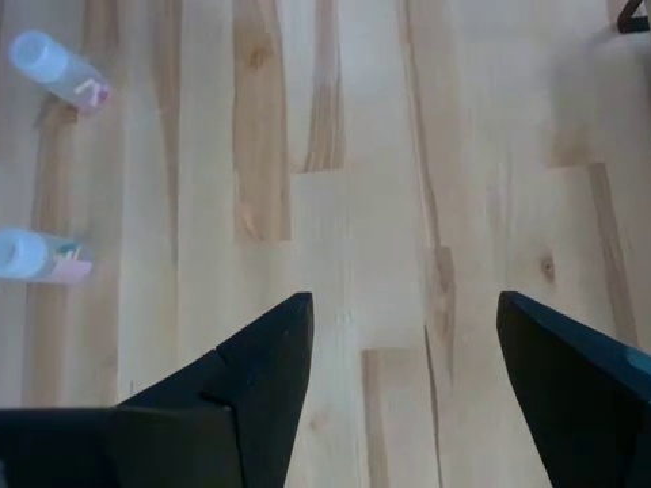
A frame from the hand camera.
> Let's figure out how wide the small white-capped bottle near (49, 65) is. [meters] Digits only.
0.031
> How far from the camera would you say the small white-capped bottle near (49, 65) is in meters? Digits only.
0.304
